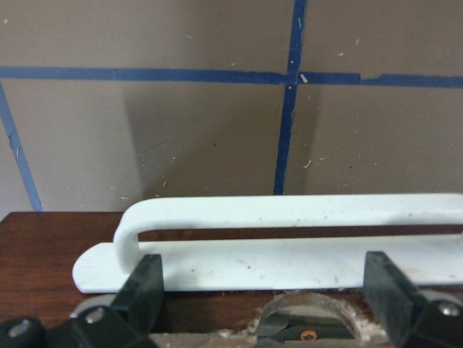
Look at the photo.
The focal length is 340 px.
<question>What planar nudge makes the fingers point straight at the white handle seen at (427,208)? I need it in inches. Use signs: + is right and up.</question>
<answer>[+3.0, +0.9]</answer>
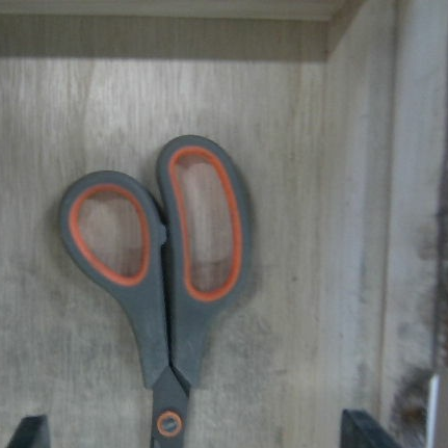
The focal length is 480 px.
<question>What planar nudge makes the fingers point straight at the scissors seen at (166,295)? I need it in inches. Use signs: + is right and up.</question>
<answer>[-0.3, +1.3]</answer>
